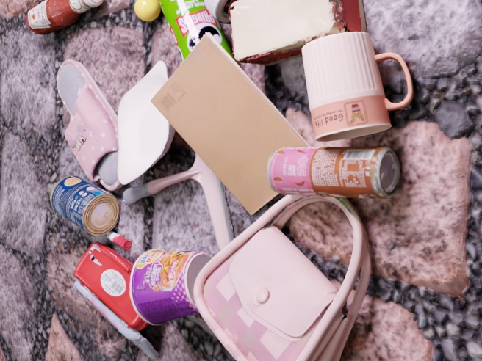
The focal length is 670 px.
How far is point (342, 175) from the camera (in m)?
0.74
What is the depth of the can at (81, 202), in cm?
116.3
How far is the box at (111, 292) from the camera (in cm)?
112.4
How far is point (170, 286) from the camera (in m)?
0.91
